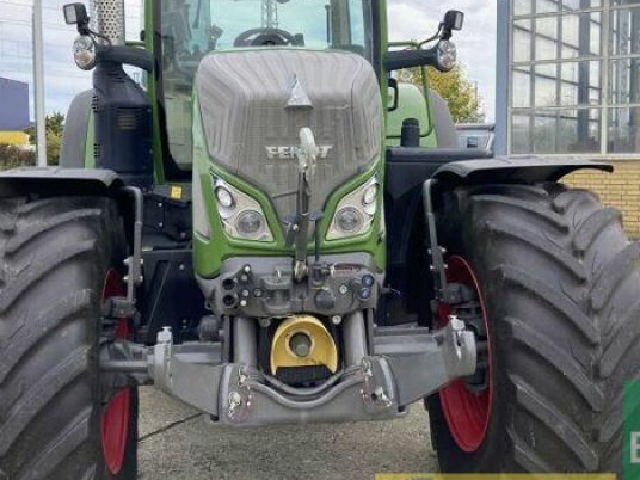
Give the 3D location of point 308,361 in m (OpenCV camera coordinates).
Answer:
(-0.04, 0.42, 2.73)

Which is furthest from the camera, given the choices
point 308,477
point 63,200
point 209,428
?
point 209,428

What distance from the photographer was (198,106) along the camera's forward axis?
116 inches

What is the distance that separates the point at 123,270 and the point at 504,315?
4.90ft

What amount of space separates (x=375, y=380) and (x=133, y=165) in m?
1.93

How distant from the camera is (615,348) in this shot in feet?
8.40

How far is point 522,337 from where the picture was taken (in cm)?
257

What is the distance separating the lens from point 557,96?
12353 mm

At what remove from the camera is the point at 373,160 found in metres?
2.85

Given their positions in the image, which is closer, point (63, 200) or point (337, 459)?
point (63, 200)

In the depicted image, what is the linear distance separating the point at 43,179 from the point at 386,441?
82.9 inches

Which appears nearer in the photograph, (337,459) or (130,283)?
(130,283)

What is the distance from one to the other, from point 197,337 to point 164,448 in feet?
2.86

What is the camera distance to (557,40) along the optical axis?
12.3 m

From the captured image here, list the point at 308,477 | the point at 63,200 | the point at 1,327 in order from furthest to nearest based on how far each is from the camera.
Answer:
the point at 308,477 → the point at 63,200 → the point at 1,327

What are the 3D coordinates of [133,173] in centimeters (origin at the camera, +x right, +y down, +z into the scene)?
(-95, -34, 388)

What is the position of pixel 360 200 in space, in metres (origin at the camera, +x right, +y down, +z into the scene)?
(0.15, -0.15, 2.82)

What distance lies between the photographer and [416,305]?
357 cm

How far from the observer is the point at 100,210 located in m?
2.78

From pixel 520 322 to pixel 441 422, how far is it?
88cm

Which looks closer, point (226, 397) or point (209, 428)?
point (226, 397)

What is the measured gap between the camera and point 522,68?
1261 cm

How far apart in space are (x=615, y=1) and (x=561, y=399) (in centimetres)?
1089
